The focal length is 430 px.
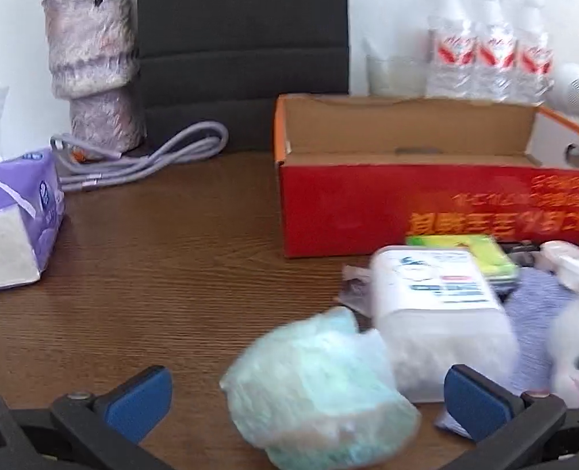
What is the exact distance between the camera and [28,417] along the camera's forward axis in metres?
0.080

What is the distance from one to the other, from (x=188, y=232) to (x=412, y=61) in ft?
1.300

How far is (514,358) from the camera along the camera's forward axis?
0.175 m

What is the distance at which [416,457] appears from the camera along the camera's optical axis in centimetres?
16.1

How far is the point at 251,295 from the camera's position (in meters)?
0.270

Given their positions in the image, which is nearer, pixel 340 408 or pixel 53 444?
pixel 53 444

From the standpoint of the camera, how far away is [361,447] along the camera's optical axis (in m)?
0.130

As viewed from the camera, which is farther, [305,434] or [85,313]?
[85,313]

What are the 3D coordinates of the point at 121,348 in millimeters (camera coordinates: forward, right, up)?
(230, -98, -64)

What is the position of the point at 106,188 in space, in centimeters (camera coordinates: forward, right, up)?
(44.2, -20.1, 5.3)

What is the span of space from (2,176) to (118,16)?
29.3 centimetres

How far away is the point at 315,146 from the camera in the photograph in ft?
1.628

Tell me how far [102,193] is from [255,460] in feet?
1.158

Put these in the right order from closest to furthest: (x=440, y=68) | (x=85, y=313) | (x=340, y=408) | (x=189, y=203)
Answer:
(x=340, y=408)
(x=85, y=313)
(x=189, y=203)
(x=440, y=68)

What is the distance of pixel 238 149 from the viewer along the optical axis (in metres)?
0.520

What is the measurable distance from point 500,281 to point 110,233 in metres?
0.308

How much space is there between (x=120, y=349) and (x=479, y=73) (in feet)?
1.762

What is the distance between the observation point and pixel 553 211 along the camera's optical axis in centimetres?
28.3

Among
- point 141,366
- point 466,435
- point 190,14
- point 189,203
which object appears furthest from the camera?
point 190,14

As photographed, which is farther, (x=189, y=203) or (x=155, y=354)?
(x=189, y=203)

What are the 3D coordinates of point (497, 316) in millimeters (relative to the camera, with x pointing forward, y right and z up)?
(177, 94, -36)

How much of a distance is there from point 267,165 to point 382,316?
0.314m

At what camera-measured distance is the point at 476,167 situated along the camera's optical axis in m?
0.268
